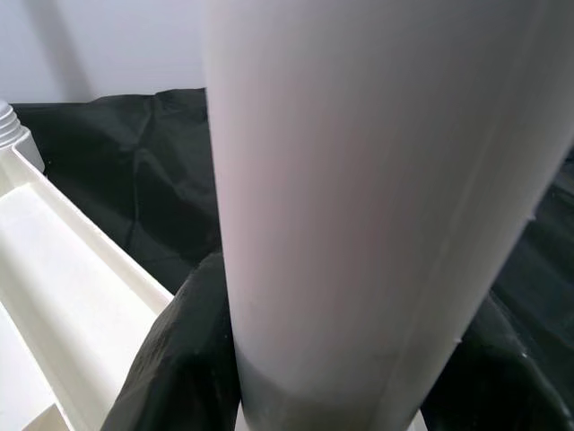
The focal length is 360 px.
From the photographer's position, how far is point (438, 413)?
0.063 metres

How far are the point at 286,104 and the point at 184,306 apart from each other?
3.9 centimetres

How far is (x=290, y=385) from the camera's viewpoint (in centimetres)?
5.7

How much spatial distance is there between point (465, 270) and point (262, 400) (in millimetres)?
40

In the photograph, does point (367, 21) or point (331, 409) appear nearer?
point (367, 21)

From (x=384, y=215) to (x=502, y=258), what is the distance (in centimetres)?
2.6

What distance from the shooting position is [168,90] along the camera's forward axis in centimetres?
36.7

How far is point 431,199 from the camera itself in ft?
0.153

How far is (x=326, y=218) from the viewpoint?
0.048 metres

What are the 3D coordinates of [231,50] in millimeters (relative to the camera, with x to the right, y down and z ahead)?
(-7, -19, 42)

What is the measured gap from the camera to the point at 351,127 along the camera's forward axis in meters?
0.042

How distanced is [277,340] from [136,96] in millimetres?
373

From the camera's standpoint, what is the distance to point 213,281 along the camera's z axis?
6.6 centimetres

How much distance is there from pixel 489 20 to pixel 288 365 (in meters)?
0.051

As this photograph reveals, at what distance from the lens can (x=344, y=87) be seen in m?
0.040

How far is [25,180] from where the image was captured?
268 millimetres

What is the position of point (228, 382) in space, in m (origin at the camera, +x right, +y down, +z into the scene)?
(-0.010, 0.029, 0.061)

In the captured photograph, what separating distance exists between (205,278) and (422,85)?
0.159 feet

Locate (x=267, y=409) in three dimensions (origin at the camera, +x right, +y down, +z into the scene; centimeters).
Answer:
(-0.3, 3.5, 6.2)

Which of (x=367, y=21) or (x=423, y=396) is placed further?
(x=423, y=396)
